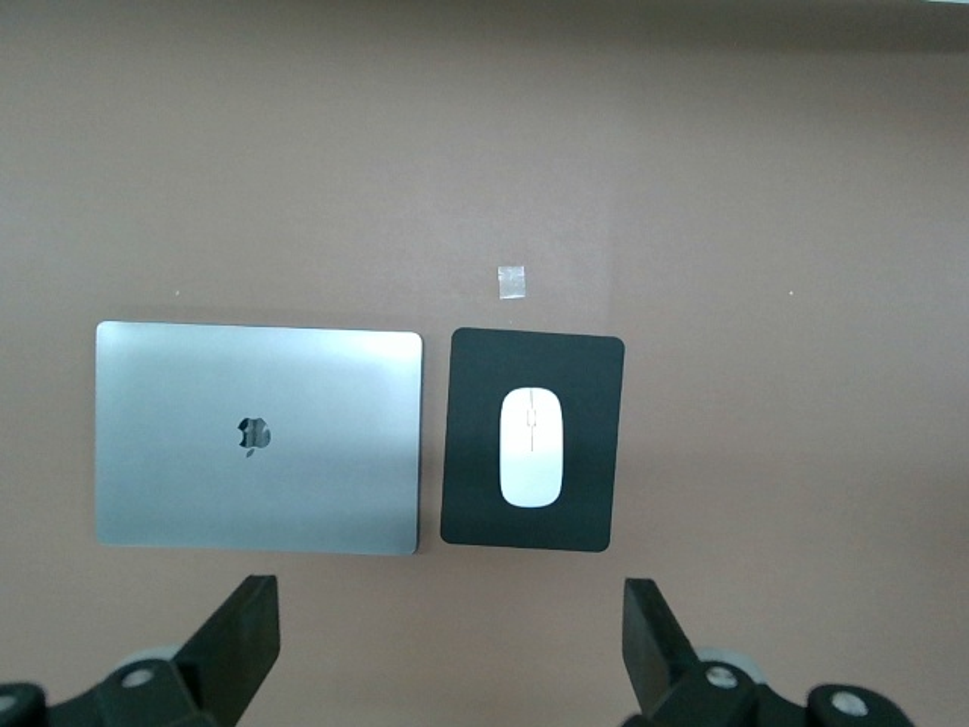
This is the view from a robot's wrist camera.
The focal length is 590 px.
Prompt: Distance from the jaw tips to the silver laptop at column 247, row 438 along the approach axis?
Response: About 37.2 centimeters.

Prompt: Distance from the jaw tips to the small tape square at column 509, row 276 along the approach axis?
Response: About 39.2 centimeters.

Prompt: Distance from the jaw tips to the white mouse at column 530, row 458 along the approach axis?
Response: About 38.1 centimeters.

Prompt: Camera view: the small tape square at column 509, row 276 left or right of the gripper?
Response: For the small tape square at column 509, row 276, it's right.

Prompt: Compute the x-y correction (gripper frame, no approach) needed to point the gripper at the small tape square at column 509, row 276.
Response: Shift 2.8 centimeters right and 11.5 centimeters up.

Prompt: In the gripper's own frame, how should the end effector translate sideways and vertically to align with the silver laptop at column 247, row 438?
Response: You'd move 21.3 centimeters left and 3.3 centimeters down.

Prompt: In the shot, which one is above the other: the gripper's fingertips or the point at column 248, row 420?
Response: In the shot, the point at column 248, row 420 is above the gripper's fingertips.

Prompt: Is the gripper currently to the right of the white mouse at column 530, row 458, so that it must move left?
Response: no

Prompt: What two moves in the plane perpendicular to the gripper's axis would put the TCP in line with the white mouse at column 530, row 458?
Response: Move 4.8 centimeters right and 5.4 centimeters down.

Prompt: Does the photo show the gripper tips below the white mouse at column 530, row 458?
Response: Yes.

